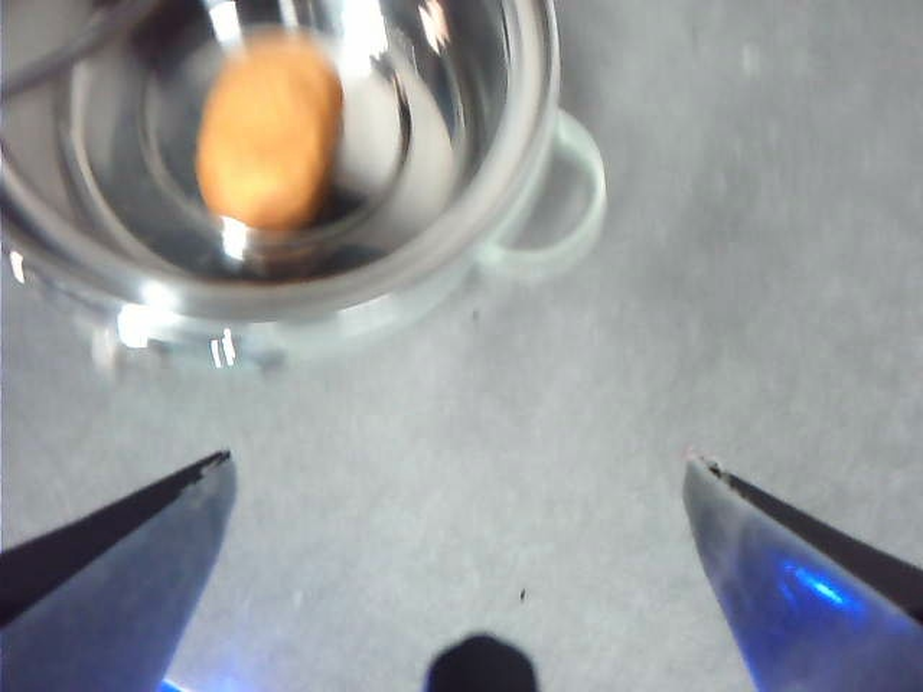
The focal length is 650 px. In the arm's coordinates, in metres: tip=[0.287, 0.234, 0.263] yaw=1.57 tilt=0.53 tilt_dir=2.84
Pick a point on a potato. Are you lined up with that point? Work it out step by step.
Potato: at (270, 133)
Spot straight below the gripper: (395, 444)
Offset right in the image ~ -0.066 m
Offset up in the image ~ 0.140 m
Image right, in the arm's axes = (cos(yaw), sin(yaw)) = (cos(1.57), sin(1.57)) = (0.001, 1.000)
Image up, in the arm's axes = (-sin(yaw), cos(yaw)) = (-1.000, 0.001)
Move = offset right * image right + offset up * image up = -0.066 * (0.001, 1.000) + 0.140 * (-1.000, 0.001) = (-0.140, -0.066) m
Goal = tip + move = (0.287, 0.234) + (-0.140, -0.066) = (0.147, 0.168) m
Distance to move = sqrt((-0.140)**2 + (-0.066)**2) = 0.155 m
Lined up (within 0.02 m)? 0.155 >= 0.02, so no
